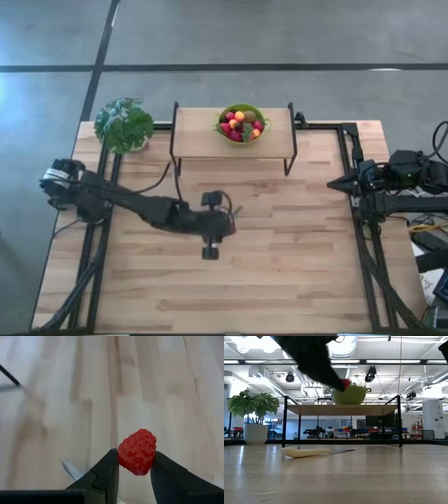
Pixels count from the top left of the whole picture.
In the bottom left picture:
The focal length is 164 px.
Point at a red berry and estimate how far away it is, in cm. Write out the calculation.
Position in the image: (139, 453)
Edges: (126, 468), (151, 433)
Apparent size = sqrt((151 - 126)^2 + (468 - 433)^2) = 43 px
Actual size ≈ 2.6 cm
Depth = focal length * actual size / apparent size = 164 * 2.6 / 43 = 9.9 cm
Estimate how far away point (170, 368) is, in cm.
28.9
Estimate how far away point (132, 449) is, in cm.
9.5
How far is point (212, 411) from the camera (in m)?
0.241
